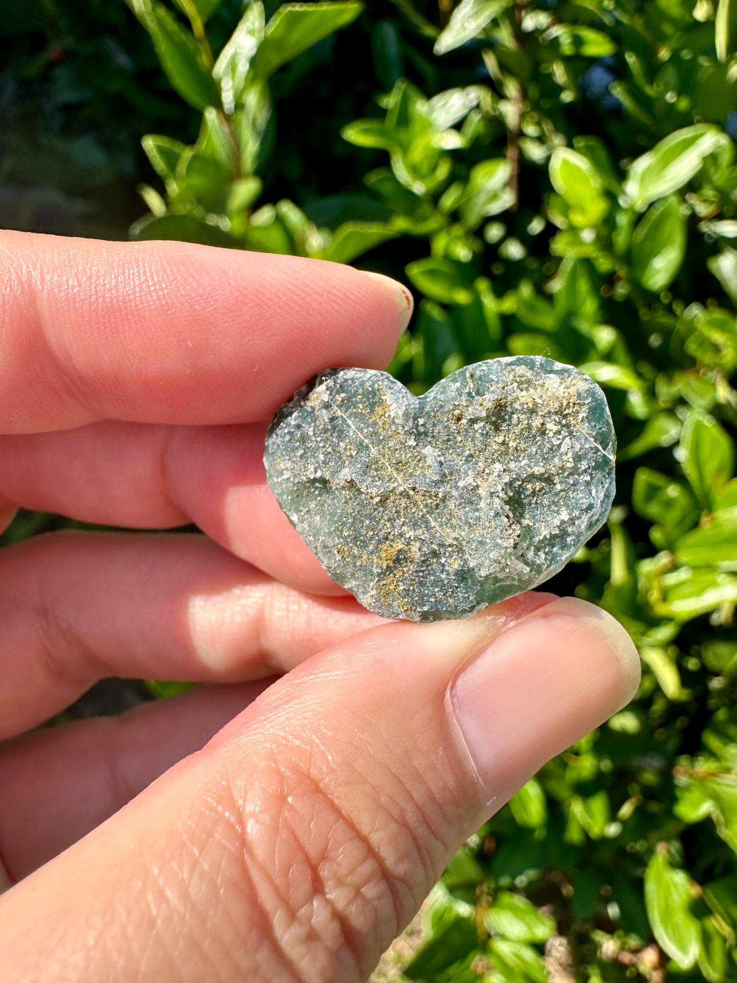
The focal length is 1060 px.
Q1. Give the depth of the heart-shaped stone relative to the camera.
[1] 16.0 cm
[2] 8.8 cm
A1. [2] 8.8 cm

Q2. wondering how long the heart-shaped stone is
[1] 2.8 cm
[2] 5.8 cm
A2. [1] 2.8 cm

